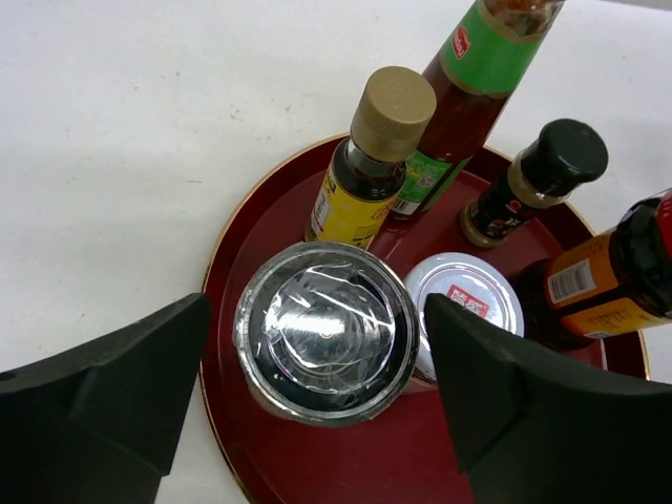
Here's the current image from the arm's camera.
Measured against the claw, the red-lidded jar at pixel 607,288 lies right.
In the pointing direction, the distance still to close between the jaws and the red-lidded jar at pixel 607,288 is 4.3 centimetres.
